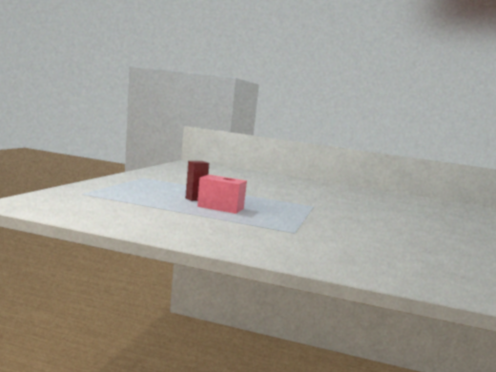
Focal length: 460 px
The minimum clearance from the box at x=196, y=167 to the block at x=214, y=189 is 1.2 cm.
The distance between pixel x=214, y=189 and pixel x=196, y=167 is 9.6 cm.
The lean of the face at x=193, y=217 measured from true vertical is 89°.
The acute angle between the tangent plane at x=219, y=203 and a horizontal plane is 90°.
